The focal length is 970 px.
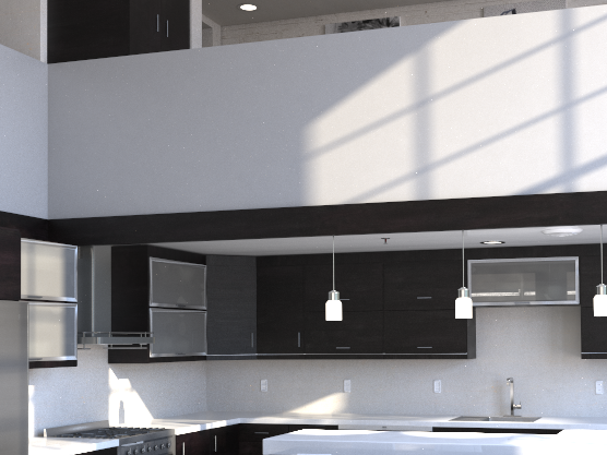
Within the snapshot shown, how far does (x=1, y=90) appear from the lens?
22.0 ft

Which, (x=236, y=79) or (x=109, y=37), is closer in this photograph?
(x=236, y=79)

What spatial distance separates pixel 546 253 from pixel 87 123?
360 centimetres

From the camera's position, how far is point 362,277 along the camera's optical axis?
8.20 m

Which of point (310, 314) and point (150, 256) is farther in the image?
point (310, 314)

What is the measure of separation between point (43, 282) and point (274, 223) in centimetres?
153

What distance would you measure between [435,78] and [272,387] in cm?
377

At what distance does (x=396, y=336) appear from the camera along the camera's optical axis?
26.3 feet

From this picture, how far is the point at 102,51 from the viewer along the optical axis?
278 inches

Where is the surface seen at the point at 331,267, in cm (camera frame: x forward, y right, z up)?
(832, 24, -35)

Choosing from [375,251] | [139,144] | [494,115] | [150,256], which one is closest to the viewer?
[494,115]

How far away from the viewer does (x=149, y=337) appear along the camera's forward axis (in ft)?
23.6

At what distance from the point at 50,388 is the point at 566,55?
13.6ft

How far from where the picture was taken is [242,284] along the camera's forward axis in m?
8.52

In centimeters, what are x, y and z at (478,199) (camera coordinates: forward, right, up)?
(583, 106, 17)

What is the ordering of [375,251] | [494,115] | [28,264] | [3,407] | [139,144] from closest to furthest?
[3,407] → [494,115] → [28,264] → [139,144] → [375,251]

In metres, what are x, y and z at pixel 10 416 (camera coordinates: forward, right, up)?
(5.50, -1.63, -1.06)

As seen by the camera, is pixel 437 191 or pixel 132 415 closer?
pixel 437 191

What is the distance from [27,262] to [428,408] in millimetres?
3640

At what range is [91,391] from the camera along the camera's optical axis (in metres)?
7.39

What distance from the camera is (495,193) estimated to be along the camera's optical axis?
582cm

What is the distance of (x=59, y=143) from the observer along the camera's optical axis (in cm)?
706

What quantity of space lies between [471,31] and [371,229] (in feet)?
4.46
